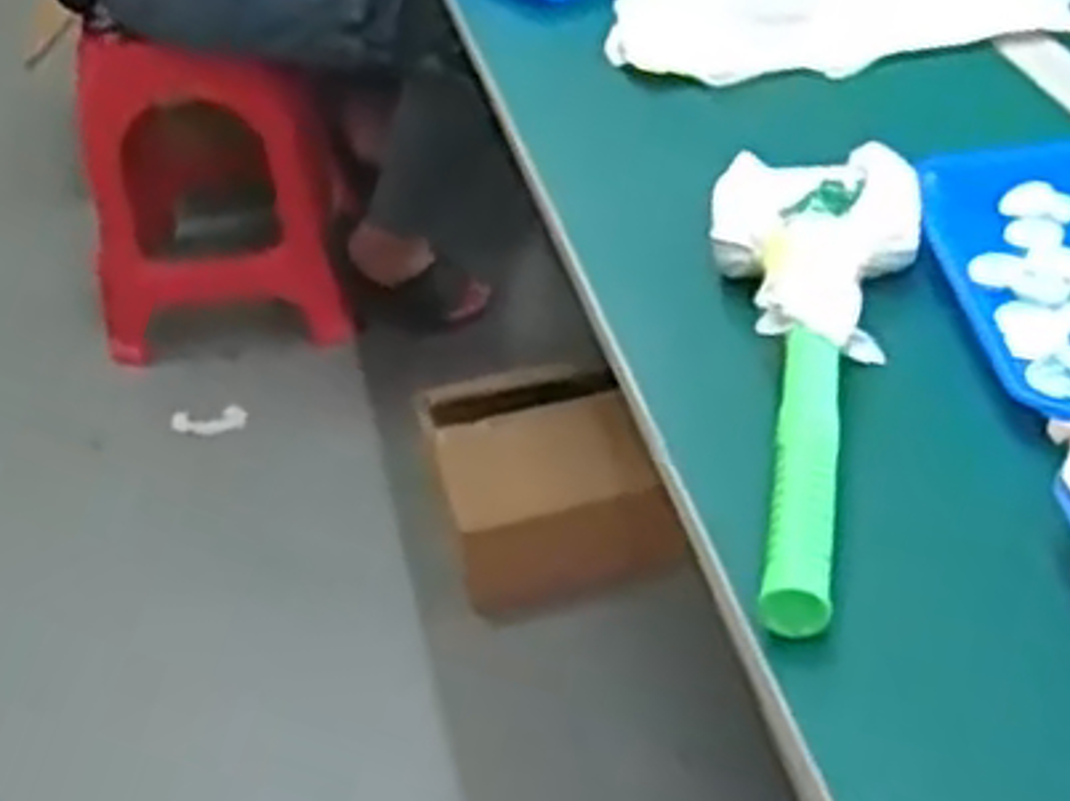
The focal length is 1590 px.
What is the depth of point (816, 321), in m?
0.745
